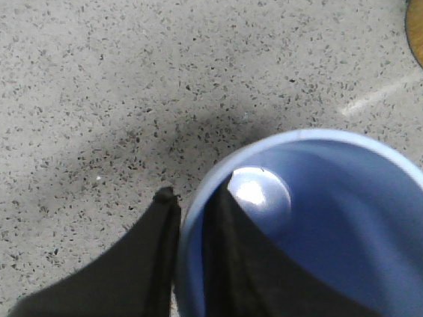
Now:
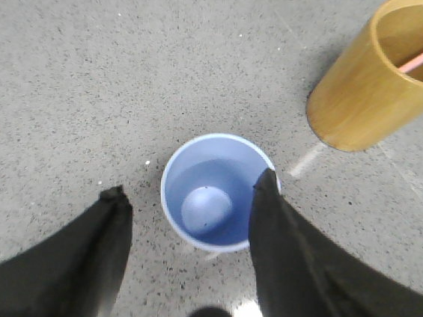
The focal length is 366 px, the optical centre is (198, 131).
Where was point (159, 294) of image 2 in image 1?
out of view
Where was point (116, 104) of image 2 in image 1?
[79, 26]
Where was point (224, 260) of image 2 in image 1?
hidden
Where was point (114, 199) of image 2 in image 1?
on the gripper
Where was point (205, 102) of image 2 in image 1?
[231, 18]
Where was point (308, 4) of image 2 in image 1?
out of view
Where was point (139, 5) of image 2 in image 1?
out of view
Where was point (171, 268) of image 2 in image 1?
hidden
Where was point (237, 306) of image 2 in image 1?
out of view
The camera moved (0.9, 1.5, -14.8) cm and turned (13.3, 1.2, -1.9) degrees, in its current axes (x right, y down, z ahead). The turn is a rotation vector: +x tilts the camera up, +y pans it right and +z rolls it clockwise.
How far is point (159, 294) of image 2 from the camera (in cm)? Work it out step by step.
Same point in image 1: out of view, so can't triangulate
Depth: about 31.3 cm
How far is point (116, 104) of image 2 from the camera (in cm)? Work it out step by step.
Same point in image 1: (79, 26)
Lens distortion: small
Corrected for the turn = (79, 26) rotated by (-13.3, -1.2, 1.9) degrees = (77, 109)
Parallax in x = 77 - 116 = -39 px
Pixels from centre = 77 - 198 = -121 px
Depth = (focal length * move right - pixels from centre * move ahead) / parallax = (366 * 0.9 - (-121) * (-14.8)) / (-39) = (329.4 - 1790.8) / (-39) = -1461.4 / (-39) = 37.5 cm
